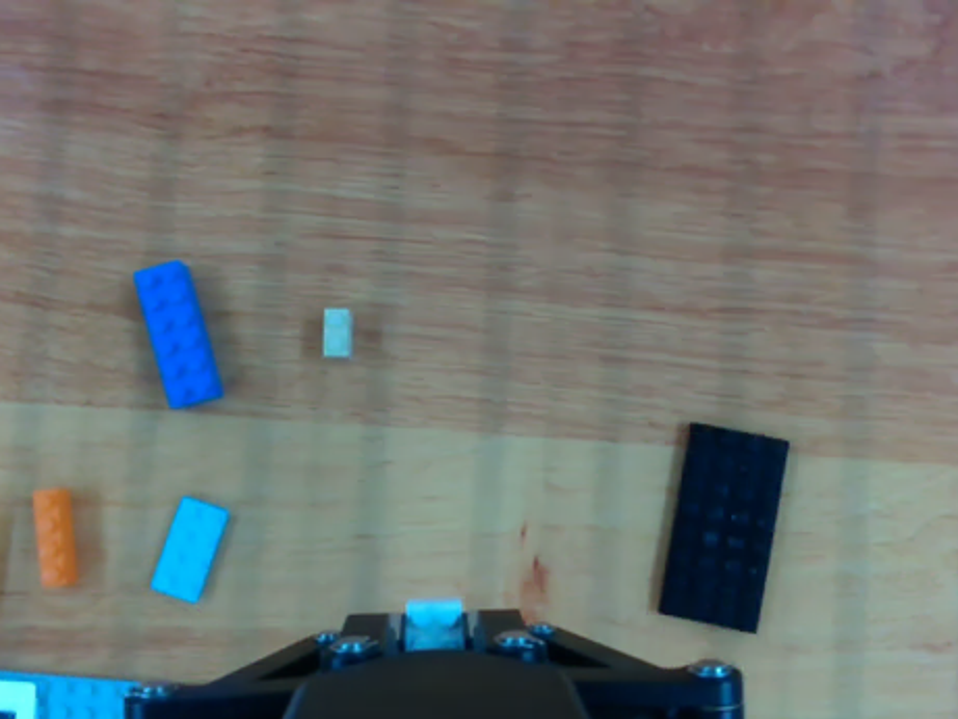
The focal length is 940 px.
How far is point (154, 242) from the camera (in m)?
0.329
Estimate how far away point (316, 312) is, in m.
0.325
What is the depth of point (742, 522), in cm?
30.8
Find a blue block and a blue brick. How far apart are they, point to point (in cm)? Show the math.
Blue block: pixel (167, 291), depth ≈ 31.7 cm
Blue brick: pixel (80, 703), depth ≈ 31.7 cm
Difference across the image ≈ 14.2 cm
Depth difference = 31.7 - 31.7 = 0.0 cm
Distance = sqrt(difference across the image^2 + depth difference^2) = sqrt(14.2^2 + 0.0^2) = 14.2 cm
